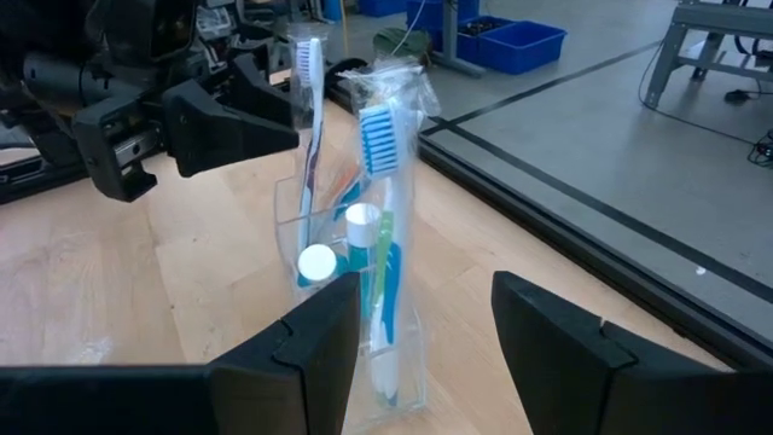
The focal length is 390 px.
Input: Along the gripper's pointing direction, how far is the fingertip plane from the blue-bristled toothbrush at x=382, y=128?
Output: 52 mm
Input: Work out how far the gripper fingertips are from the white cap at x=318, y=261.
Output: 134 mm
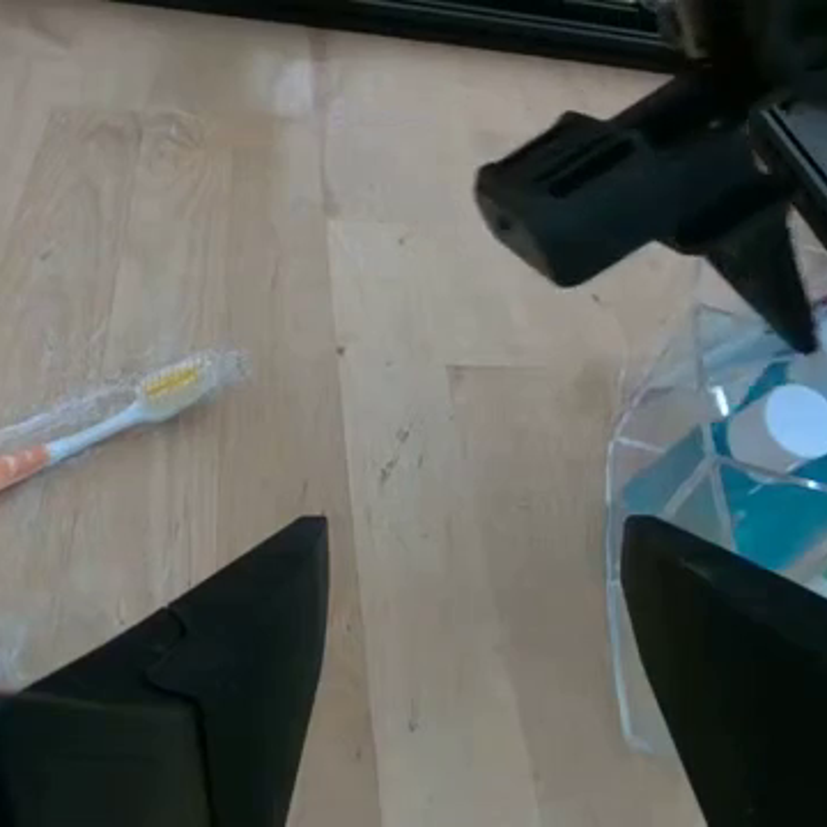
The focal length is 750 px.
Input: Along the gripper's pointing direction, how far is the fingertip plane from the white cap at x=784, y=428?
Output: 101 mm
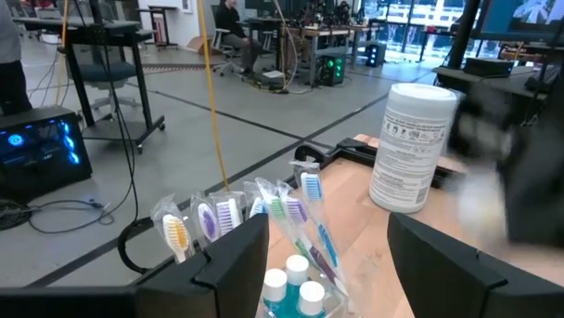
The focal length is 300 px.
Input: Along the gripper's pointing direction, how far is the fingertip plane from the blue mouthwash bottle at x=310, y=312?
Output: 116 mm
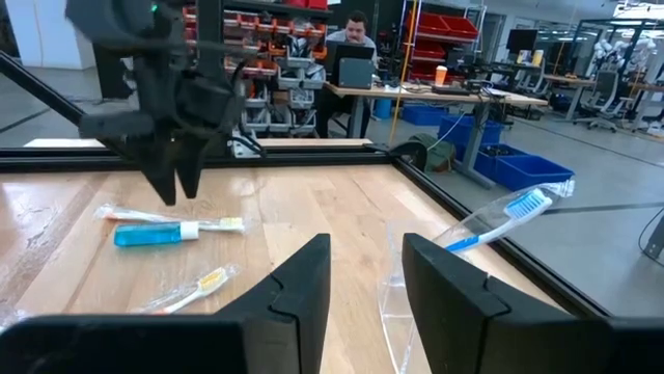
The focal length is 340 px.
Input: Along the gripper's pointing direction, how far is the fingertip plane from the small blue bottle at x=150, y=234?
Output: 256 mm
